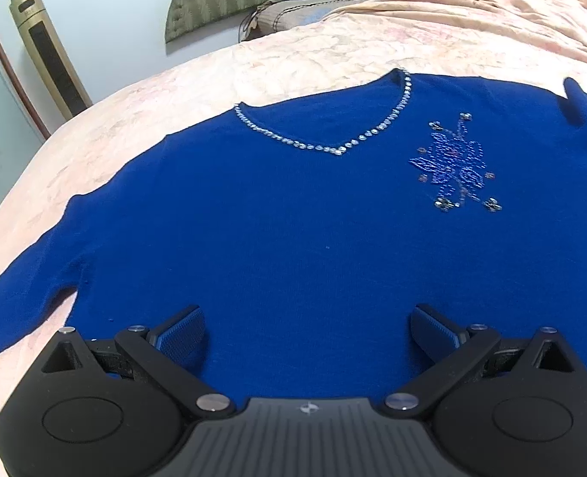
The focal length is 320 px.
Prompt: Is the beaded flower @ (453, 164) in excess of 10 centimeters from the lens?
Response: yes

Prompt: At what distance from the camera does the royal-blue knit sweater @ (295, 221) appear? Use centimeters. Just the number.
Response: 21.1

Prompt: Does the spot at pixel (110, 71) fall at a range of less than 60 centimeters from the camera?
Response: no

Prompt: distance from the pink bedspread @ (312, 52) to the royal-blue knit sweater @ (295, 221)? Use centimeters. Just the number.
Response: 34.8

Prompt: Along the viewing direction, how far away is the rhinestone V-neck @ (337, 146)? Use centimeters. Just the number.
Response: 25.2

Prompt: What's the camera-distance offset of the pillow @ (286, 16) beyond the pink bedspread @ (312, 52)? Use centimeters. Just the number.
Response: 43.0

